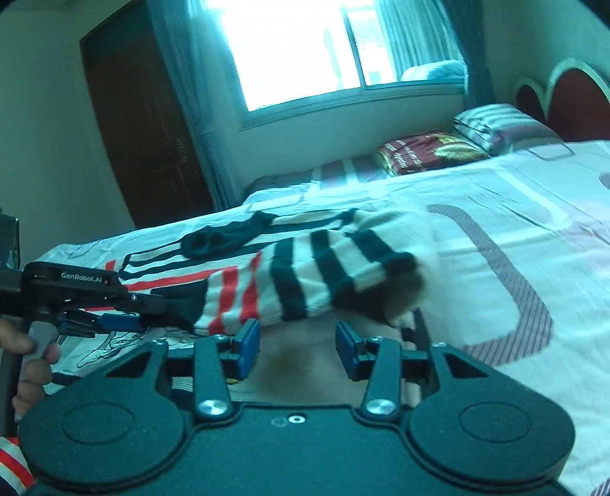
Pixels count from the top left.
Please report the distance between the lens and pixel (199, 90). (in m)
Somewhere near 1.57 m.
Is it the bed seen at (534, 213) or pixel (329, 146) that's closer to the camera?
The bed seen at (534, 213) is nearer.
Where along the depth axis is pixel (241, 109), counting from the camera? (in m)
That's 1.78 m.
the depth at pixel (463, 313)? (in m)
Around 0.20 m.
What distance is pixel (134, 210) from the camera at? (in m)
I'd estimate 2.24 m.
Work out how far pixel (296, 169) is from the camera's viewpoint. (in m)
Roughly 1.93 m from the viewpoint.
